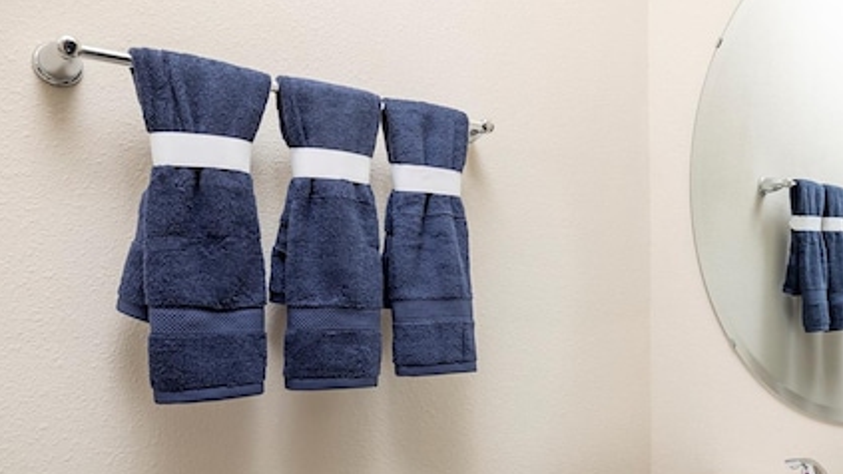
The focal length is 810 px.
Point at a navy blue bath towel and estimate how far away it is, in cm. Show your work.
Location: (198, 228)
Opposite edges: (194, 56), (202, 399)
Apparent size = √((202 - 194)² + (399 - 56)²) = 343 px
True size ≈ 39.0 cm
Depth = focal length · true size / apparent size = 810 · 39.0 / 343 = 92.1 cm
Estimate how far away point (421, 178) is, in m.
1.123
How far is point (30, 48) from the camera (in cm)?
92.5
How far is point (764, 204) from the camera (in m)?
1.357
